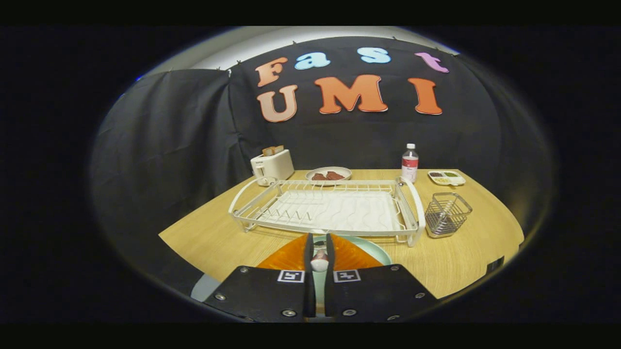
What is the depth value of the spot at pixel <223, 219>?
Measured from the camera, the spot at pixel <223, 219> is 45.4 cm away.
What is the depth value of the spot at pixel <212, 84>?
Measured from the camera, the spot at pixel <212, 84> is 73.4 cm away.
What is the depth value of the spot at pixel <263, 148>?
Measured from the camera, the spot at pixel <263, 148> is 99.3 cm away.
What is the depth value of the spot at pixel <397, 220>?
Measured from the camera, the spot at pixel <397, 220> is 34.8 cm away.
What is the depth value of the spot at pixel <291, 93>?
Measured from the camera, the spot at pixel <291, 93> is 76.0 cm away.
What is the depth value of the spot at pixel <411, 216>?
Measured from the camera, the spot at pixel <411, 216> is 27.1 cm away.
